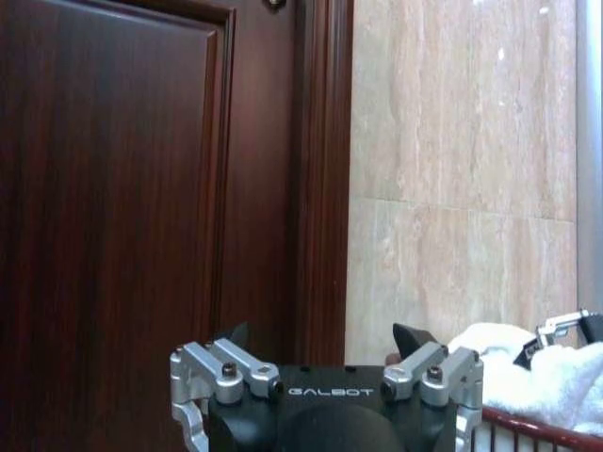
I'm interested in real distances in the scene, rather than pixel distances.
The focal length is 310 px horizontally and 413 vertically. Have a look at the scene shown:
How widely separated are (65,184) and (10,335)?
0.190 meters

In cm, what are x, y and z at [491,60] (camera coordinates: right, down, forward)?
(34.5, -23.1, 57.5)

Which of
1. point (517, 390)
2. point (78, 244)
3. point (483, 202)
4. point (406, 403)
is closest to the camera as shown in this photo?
point (406, 403)

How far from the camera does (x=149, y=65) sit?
524 millimetres

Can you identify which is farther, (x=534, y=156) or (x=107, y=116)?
(x=534, y=156)

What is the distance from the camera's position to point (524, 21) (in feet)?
1.969

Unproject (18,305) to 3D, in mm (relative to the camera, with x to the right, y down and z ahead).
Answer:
(-447, 94, 468)

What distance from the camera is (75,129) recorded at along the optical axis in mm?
495

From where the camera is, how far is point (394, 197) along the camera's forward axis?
51.1 cm

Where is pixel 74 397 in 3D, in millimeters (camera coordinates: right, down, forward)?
(-370, 206, 480)

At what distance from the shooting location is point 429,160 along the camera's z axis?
531 millimetres

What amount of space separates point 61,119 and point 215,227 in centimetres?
27.3

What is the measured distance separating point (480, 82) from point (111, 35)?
654 millimetres

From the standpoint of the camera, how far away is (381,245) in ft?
1.640

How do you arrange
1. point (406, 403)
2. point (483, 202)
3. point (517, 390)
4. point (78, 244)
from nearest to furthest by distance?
1. point (406, 403)
2. point (517, 390)
3. point (78, 244)
4. point (483, 202)

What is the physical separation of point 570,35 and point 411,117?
15.69 inches

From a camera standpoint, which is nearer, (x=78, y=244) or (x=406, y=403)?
(x=406, y=403)

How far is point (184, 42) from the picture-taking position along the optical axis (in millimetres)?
540

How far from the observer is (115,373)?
0.494m

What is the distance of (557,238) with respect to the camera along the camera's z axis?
0.587 m

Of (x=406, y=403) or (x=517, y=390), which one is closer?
(x=406, y=403)

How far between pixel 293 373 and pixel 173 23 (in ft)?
1.840

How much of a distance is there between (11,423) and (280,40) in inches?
25.12
